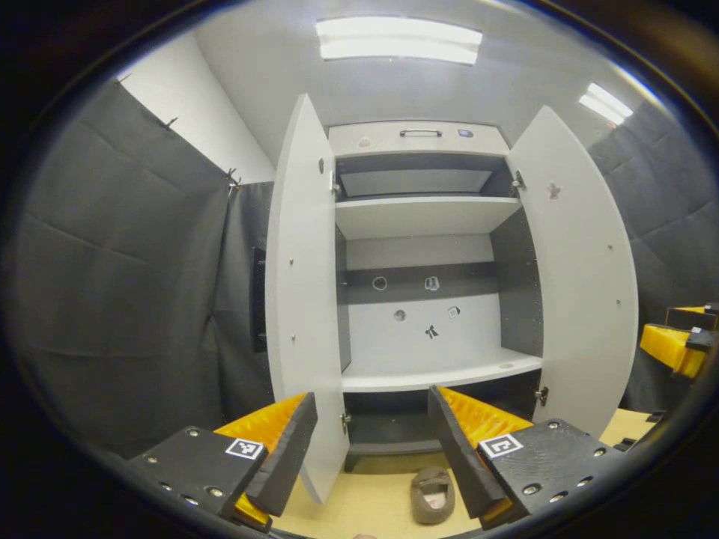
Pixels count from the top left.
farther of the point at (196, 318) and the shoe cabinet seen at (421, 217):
point at (196, 318)
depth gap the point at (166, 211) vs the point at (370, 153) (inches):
7.7
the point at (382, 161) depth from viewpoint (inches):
25.0
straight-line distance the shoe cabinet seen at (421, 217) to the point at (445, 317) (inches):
14.2
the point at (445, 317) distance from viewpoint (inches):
28.1
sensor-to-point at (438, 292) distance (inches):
28.7
